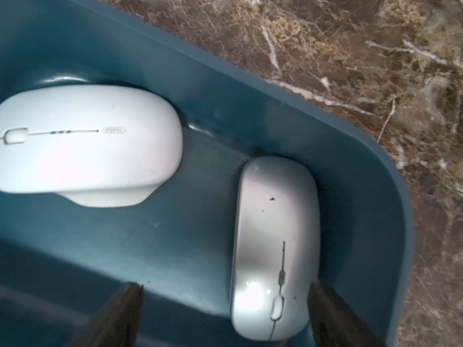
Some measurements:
Query: Tell me the sideways offset of the dark blue storage box at 8,265 relative to the end effector.
Options: 13 centimeters to the right | 13 centimeters to the left
Result: 13 centimeters to the left
Query: Report fingertip-to-white mouse at 86,142 range.
Options: 10 centimeters | 2 centimeters | 3 centimeters | 5 centimeters
Result: 10 centimeters
Query: Would the dark blue storage box at 8,265 remain out ahead of the end effector after it moves 2 centimeters forward?
Options: Yes | No
Result: Yes
